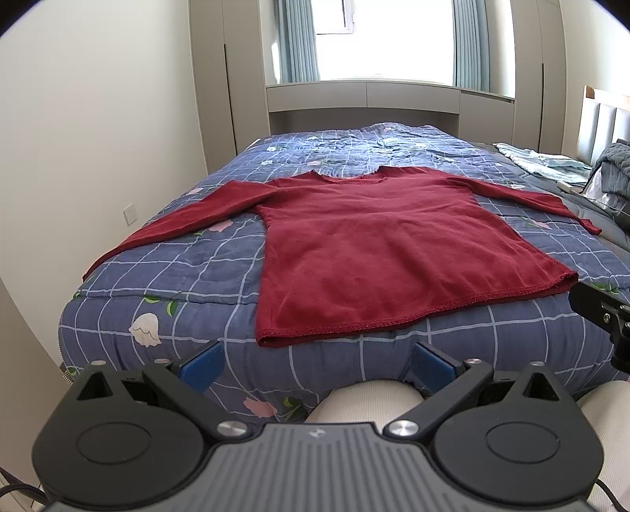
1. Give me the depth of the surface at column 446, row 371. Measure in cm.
10.2 cm
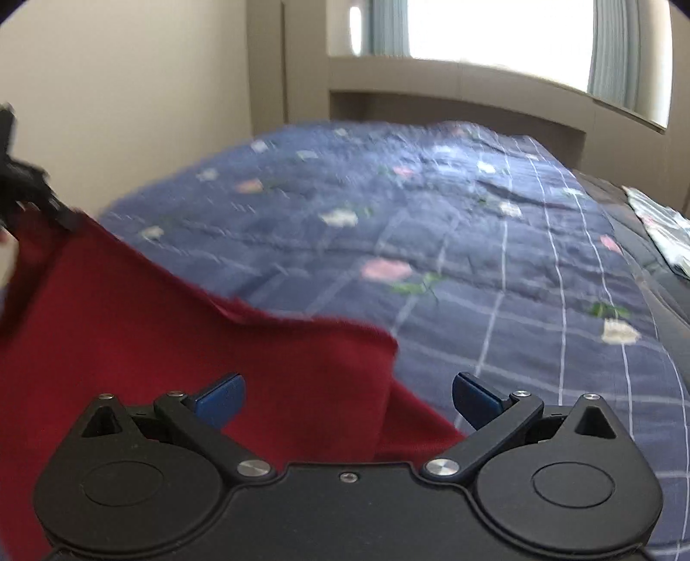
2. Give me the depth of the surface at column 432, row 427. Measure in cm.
15.9 cm
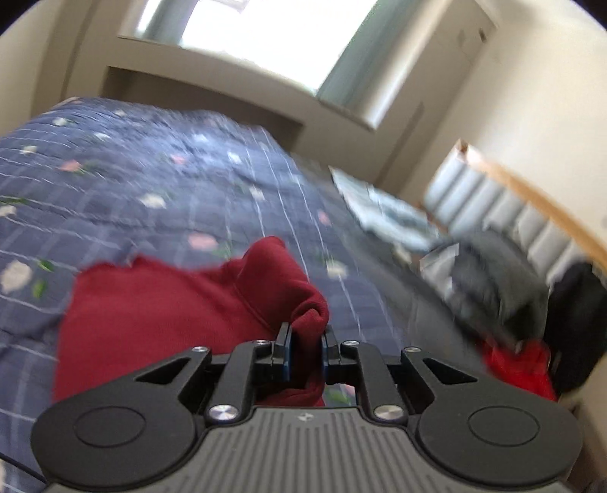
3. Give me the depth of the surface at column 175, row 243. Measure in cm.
36.9 cm
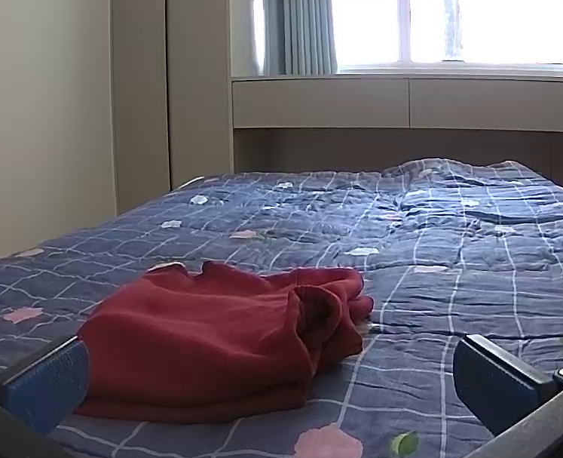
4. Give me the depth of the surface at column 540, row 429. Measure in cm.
7.2 cm
